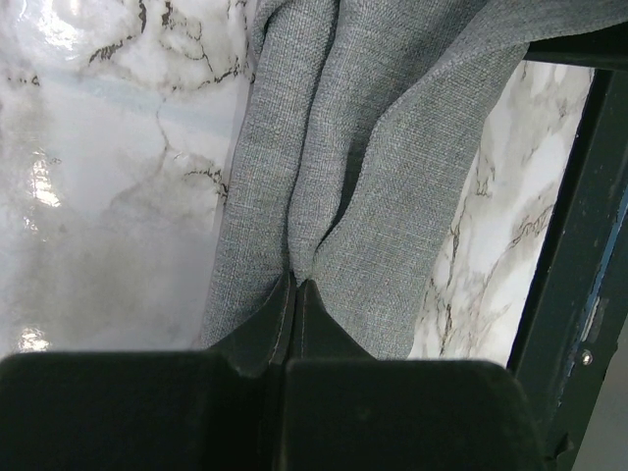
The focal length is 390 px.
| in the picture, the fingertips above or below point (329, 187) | below |
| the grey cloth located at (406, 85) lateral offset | 3.9 cm to the right |
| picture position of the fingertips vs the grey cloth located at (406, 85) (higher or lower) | lower |
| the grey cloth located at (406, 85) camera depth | 13.9 cm |
